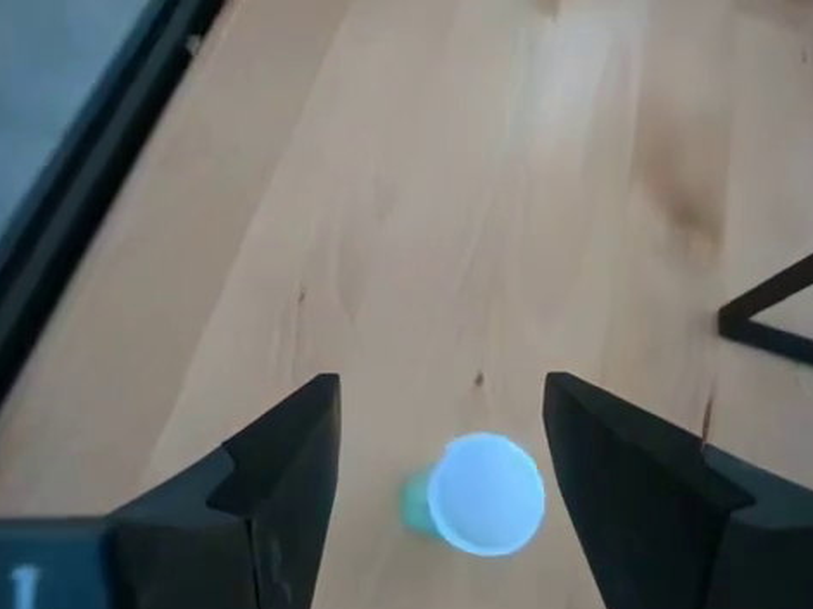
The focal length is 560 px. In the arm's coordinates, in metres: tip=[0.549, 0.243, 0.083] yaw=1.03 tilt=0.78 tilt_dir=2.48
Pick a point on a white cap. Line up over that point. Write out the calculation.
White cap: pixel (485, 492)
Spot straight below the gripper: (399, 469)
Offset right in the picture: about 0.013 m
Offset up in the picture: about -0.013 m
Picture right, in the arm's axes = (cos(yaw), sin(yaw)) = (cos(1.03), sin(1.03)) = (0.515, 0.857)
Picture up, in the arm's axes = (-sin(yaw), cos(yaw)) = (-0.857, 0.515)
Move = offset right * picture right + offset up * picture up = 0.013 * (0.515, 0.857) + (-0.013) * (-0.857, 0.515) = (0.018, 0.004) m
Goal = tip + move = (0.549, 0.243) + (0.018, 0.004) = (0.567, 0.247) m
Length of the move = sqrt(0.018^2 + 0.004^2) = 0.018 m
Lined up before moving (within 0.02 m)? 0.018 < 0.02, so yes
